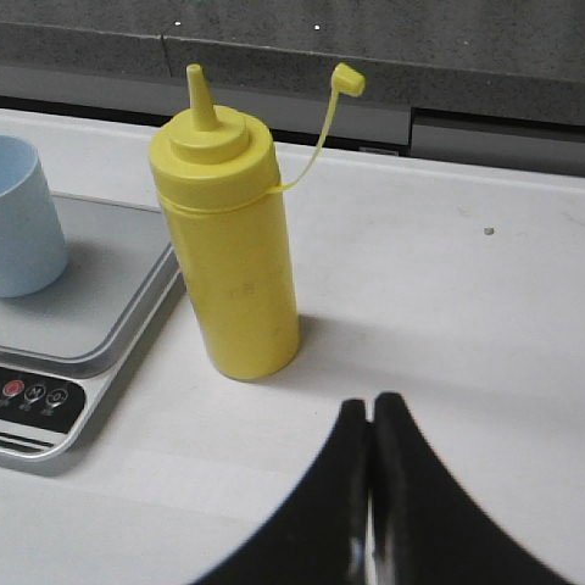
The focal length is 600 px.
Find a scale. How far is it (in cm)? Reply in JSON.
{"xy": [60, 341], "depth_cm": 37.0}
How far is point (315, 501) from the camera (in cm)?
7.7
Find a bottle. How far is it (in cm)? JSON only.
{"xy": [213, 163], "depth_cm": 28.0}
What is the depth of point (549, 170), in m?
0.56
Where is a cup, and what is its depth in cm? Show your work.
Position in the image: (27, 256)
Endpoints: (26, 143), (26, 294)
Apparent span = 294 − 143 = 151 px
Actual span ≈ 9.5 cm
Depth = focal length × actual span / apparent span = 600 × 9.5 / 151 = 37.7 cm
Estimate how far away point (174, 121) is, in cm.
29.0
